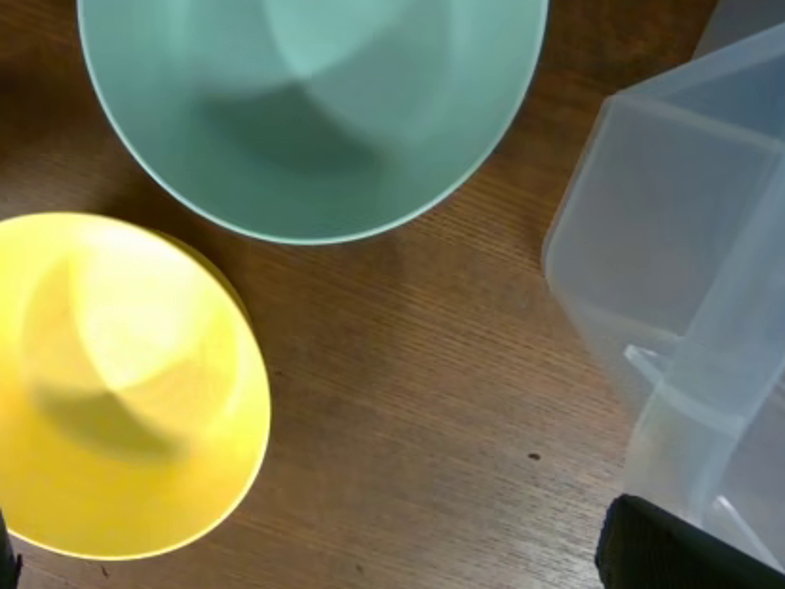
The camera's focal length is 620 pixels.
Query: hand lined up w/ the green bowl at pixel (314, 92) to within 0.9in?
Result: no
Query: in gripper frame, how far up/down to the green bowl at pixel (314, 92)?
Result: 1.9in up
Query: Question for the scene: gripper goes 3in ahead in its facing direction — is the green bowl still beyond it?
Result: yes
